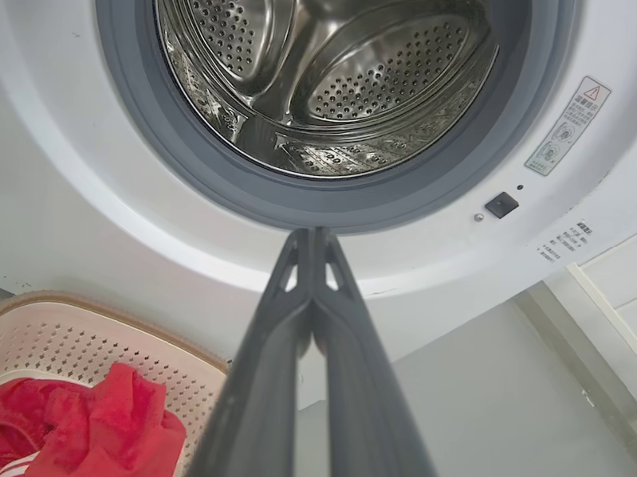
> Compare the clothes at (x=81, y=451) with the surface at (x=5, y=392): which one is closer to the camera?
The clothes at (x=81, y=451)
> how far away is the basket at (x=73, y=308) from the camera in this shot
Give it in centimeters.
About 40.8 centimeters
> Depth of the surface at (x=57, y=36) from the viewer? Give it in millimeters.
About 285 millimeters
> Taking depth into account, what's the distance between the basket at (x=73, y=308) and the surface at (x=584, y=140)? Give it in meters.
About 0.503 meters
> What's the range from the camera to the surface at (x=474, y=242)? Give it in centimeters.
About 39.0 centimeters
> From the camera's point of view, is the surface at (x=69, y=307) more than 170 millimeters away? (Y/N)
Y
